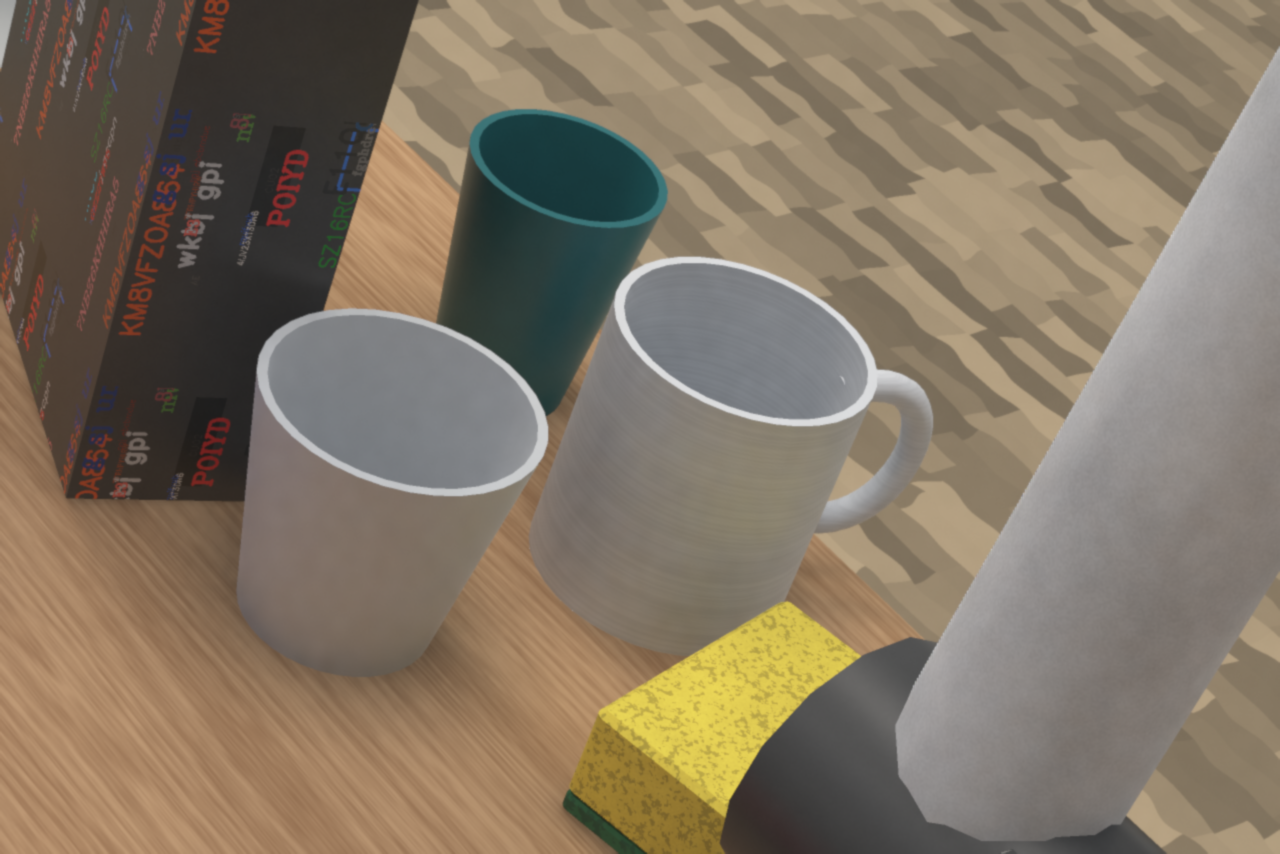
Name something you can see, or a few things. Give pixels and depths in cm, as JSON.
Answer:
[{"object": "mug", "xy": [703, 478], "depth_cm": 93.3}]

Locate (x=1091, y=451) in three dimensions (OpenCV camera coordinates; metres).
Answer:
(0.098, 0.005, 0.696)

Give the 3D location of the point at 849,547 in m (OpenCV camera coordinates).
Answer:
(0.178, 0.103, 2.724)

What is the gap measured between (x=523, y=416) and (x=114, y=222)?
0.128 m

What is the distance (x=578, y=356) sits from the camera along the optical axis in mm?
1036

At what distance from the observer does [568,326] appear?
1.019m

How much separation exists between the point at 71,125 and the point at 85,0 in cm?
3.7

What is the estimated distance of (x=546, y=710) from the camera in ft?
3.060

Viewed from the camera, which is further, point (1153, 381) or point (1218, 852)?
point (1218, 852)

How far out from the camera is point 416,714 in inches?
35.97

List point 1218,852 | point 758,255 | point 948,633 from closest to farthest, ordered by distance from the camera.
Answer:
point 948,633, point 1218,852, point 758,255

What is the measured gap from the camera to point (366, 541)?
0.877 meters

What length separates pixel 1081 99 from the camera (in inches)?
139.59

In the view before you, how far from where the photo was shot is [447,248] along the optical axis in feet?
3.657

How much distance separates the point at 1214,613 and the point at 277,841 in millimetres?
280

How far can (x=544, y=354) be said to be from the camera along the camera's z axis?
40.34 inches

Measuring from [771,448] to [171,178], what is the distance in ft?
0.620

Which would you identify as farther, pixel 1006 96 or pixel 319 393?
pixel 1006 96
